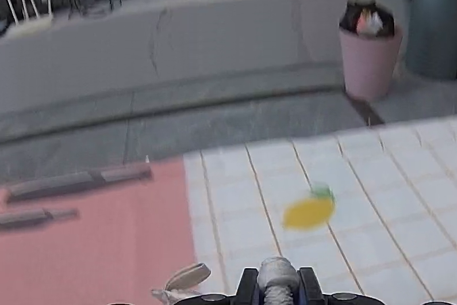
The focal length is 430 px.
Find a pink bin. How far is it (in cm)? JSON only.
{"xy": [368, 61], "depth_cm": 125.8}
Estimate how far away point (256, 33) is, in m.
1.464
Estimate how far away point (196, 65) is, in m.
1.478
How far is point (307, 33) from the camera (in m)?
1.507
